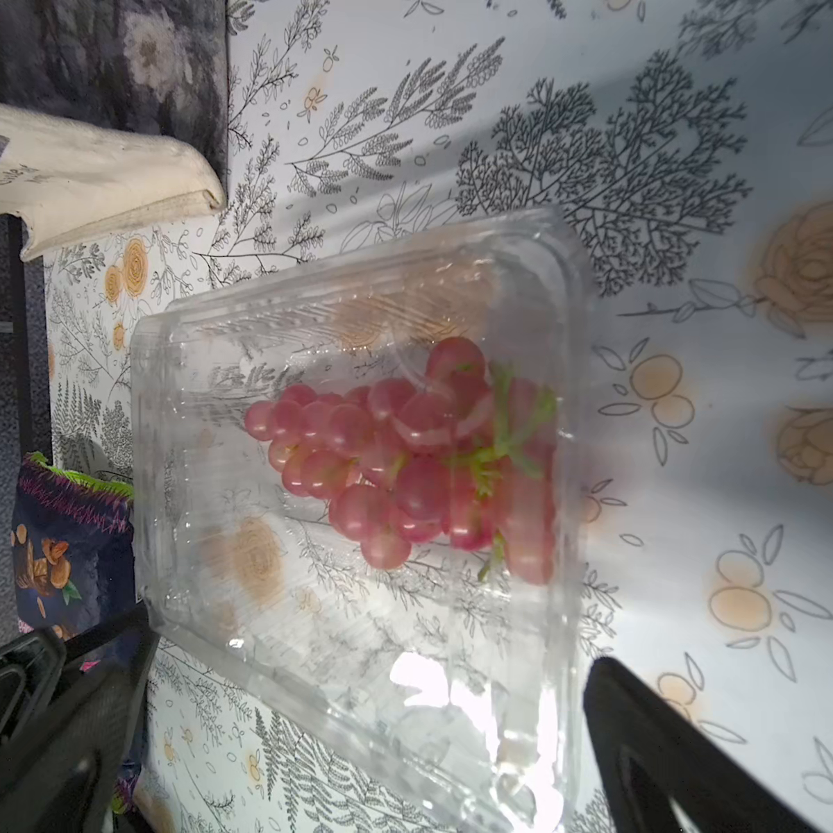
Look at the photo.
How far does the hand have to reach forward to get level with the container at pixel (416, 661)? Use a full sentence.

The approach depth from the fingertips to the container at pixel (416, 661) is about 7.0 centimetres.

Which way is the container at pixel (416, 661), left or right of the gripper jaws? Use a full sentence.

Relative to the end effector, the container at pixel (416, 661) falls on the right.

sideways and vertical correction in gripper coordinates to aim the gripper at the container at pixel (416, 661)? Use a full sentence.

The in-plane displacement from the gripper axis to the container at pixel (416, 661) amounts to 2.6 centimetres right and 8.3 centimetres down.

